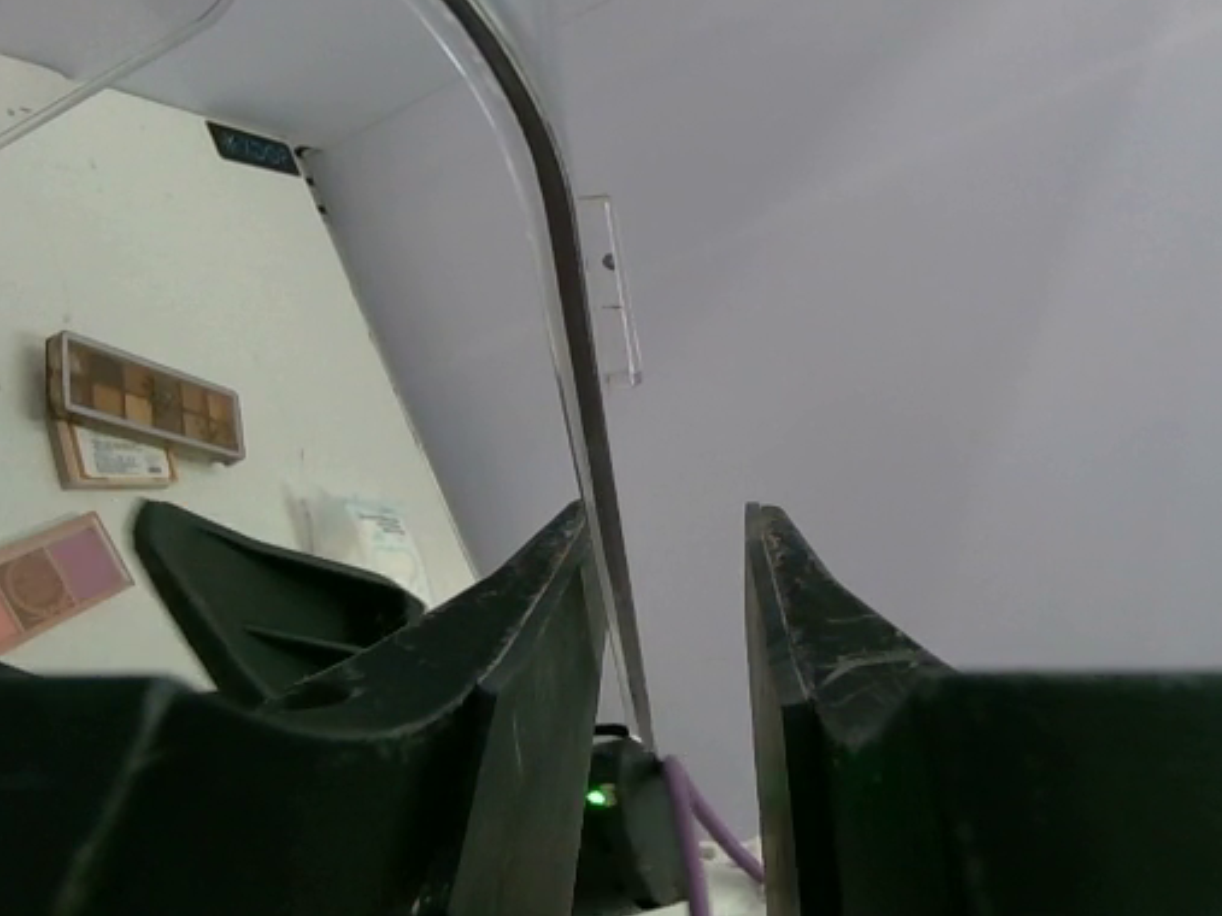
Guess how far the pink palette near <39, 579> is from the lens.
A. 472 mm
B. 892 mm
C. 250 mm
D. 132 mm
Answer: A
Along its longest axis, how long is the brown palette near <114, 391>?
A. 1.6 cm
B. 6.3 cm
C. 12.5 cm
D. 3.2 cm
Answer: C
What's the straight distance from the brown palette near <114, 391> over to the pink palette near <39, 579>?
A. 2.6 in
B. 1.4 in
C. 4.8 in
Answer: C
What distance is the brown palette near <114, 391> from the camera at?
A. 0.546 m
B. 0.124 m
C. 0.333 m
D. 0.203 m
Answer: A
